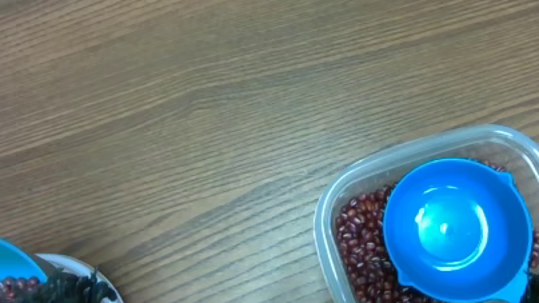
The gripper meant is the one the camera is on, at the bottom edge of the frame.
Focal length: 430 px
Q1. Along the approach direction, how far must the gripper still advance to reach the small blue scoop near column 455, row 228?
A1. about 168mm

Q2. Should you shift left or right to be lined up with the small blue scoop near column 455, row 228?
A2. right

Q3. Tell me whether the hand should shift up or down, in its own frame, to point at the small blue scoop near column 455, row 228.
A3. down

